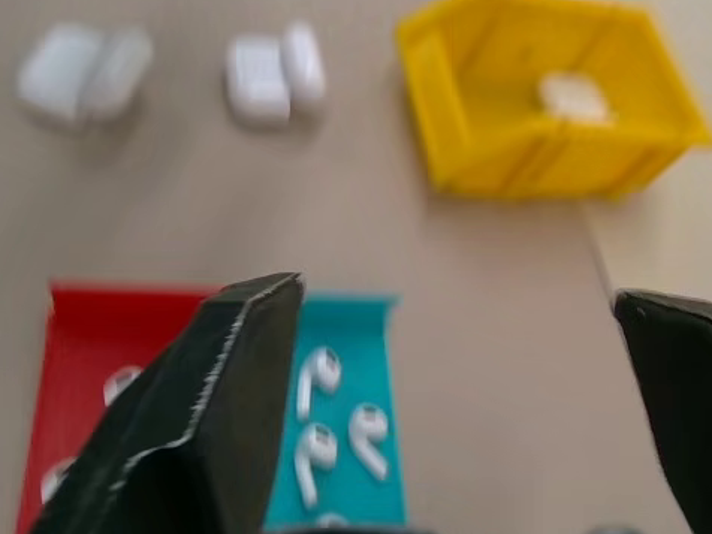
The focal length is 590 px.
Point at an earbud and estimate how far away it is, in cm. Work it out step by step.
Location: (370, 422)
Endpoints: (368, 404), (368, 470)
Size in the image = 470 − 404 = 66 px
Real size ≈ 2.8 cm
Distance from the camera = focal length × real size ÷ size in the image = 590 × 2.8 ÷ 66 = 25.0 cm
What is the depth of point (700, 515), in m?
0.07
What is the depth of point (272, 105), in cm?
31.3
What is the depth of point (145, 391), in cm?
6.2
